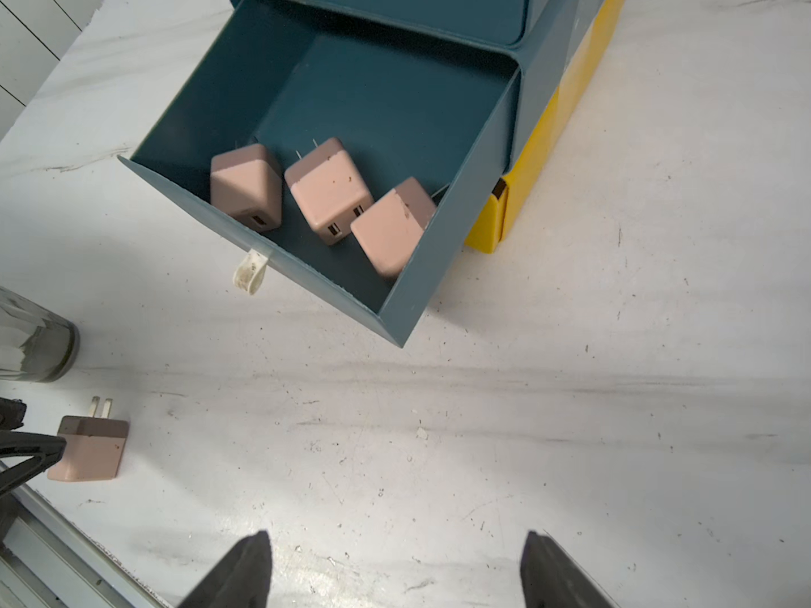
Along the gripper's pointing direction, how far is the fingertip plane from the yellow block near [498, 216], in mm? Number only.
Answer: 202
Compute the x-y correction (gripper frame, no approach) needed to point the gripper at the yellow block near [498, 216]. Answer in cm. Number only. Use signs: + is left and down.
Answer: [-6.7, -4.3]
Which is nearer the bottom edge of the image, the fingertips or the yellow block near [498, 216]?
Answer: the fingertips
